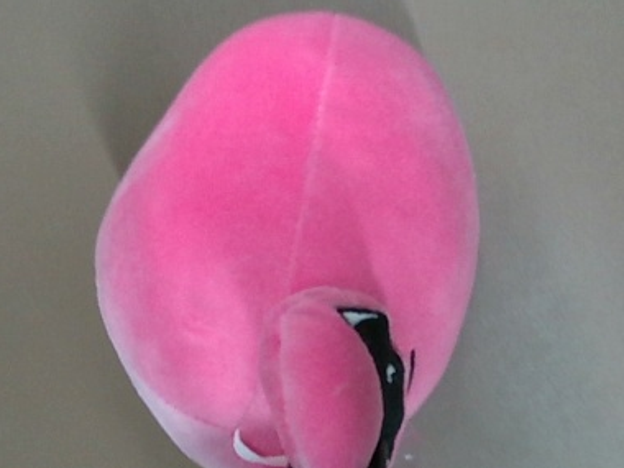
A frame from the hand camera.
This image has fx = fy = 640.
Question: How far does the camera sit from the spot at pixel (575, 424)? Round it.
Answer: 33 cm.

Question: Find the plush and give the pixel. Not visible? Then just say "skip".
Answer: (325, 404)

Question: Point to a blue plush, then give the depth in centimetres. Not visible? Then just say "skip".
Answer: skip

